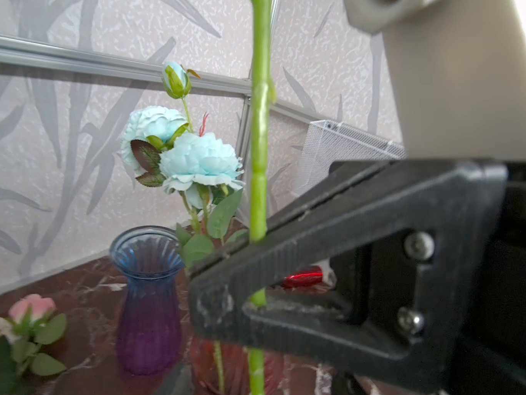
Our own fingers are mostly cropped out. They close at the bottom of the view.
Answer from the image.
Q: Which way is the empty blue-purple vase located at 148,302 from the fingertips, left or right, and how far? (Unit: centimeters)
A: 15.4 to the left
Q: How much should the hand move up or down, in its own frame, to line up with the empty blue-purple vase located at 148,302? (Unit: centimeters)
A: 16.1 down
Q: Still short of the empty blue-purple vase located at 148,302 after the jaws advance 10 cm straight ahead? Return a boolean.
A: true
